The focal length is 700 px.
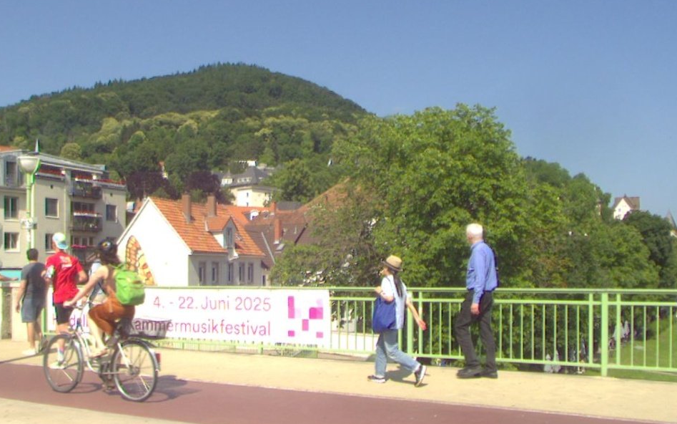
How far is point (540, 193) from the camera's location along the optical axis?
3589cm

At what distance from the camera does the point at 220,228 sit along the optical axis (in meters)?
54.7

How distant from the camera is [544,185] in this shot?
35.9 m

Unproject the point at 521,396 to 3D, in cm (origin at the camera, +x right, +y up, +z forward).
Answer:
(196, -192, 777)

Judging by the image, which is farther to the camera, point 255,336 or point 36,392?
point 255,336

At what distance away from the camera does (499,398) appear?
7.54 metres

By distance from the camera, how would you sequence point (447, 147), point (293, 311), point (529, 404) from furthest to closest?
point (447, 147) → point (293, 311) → point (529, 404)

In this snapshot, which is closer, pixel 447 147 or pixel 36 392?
pixel 36 392

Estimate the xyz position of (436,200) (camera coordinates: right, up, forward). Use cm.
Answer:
(389, 41, 2940)

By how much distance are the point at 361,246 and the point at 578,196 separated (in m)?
28.6

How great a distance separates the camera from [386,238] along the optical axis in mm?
30566

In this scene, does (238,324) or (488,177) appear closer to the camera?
(238,324)

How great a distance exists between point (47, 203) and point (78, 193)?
326 cm

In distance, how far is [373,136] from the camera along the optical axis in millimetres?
35304

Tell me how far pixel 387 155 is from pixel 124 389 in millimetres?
29252

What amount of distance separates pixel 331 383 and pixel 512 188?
23371 millimetres

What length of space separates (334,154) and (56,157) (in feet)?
115

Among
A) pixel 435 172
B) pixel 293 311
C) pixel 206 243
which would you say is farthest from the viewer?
pixel 206 243

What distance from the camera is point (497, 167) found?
30.9 m

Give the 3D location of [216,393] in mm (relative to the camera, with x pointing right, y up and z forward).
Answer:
(-1355, -1941, 7613)

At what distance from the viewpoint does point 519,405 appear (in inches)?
282

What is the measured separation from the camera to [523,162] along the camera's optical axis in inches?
1310

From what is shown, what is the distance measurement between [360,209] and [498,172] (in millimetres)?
6458
